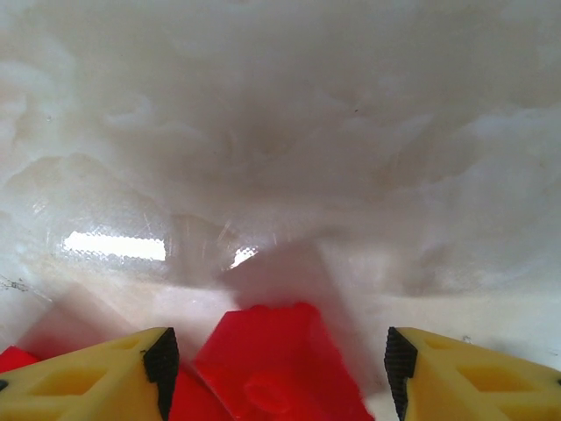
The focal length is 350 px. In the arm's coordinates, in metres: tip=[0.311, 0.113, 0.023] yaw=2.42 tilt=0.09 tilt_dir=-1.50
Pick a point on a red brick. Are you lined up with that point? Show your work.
Red brick: pixel (272, 373)
Where the gripper would land: (282, 344)
Error right in the picture ≈ -0.003 m
Error up in the picture ≈ -0.001 m
Picture right, in the arm's axes = (cos(yaw), sin(yaw)) = (cos(2.42), sin(2.42)) = (-0.751, 0.661)
Picture up, in the arm's axes = (-sin(yaw), cos(yaw)) = (-0.661, -0.751)
Move = error right × picture right + error up × picture up = -0.003 × (-0.751, 0.661) + (-0.001) × (-0.661, -0.751) = (0.003, -0.001) m
Goal = tip + move = (0.311, 0.113) + (0.003, -0.001) = (0.314, 0.112) m
Length of the move = √(0.003² + (-0.001)²) = 0.003 m
Lined up (within 0.02 m)? 0.003 < 0.02, so yes
